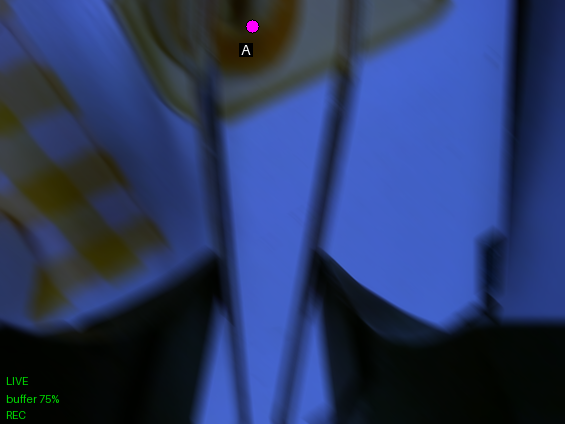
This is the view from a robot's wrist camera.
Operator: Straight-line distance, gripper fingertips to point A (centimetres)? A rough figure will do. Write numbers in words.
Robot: twelve centimetres
